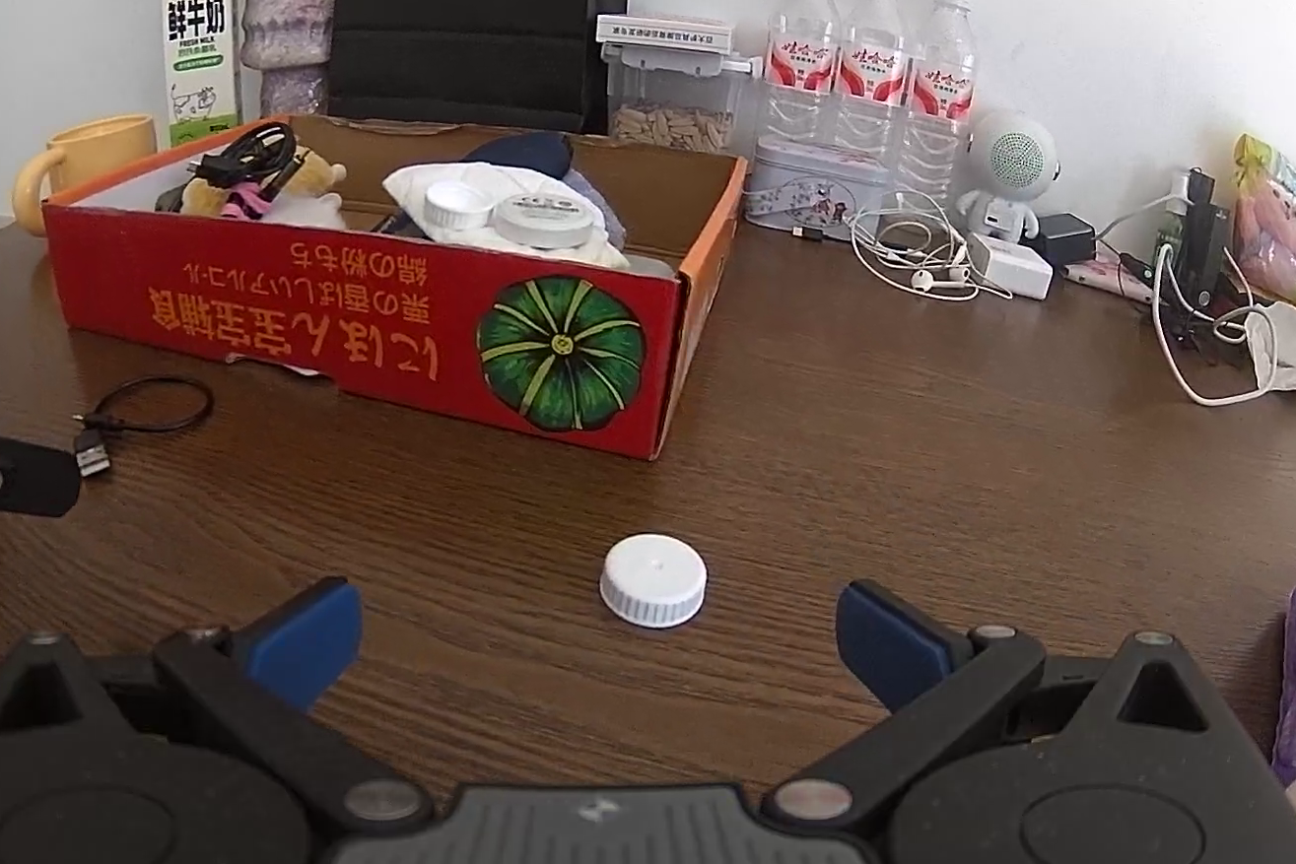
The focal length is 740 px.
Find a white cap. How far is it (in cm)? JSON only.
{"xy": [657, 578], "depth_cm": 20.0}
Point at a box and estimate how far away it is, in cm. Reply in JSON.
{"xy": [405, 320], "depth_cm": 25.6}
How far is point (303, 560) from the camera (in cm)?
20.4
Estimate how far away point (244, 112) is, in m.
0.673
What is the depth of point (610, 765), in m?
0.158
